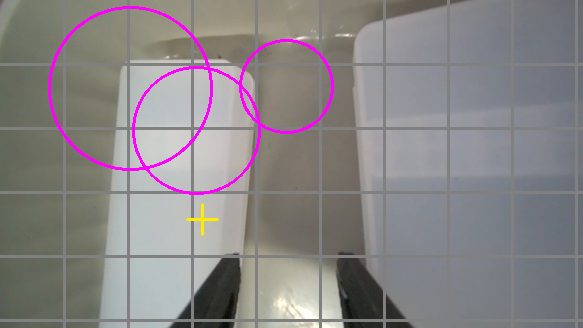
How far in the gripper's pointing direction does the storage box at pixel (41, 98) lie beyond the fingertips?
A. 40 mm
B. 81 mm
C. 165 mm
A
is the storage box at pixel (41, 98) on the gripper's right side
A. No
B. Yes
A
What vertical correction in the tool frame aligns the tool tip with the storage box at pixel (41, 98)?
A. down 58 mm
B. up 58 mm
B
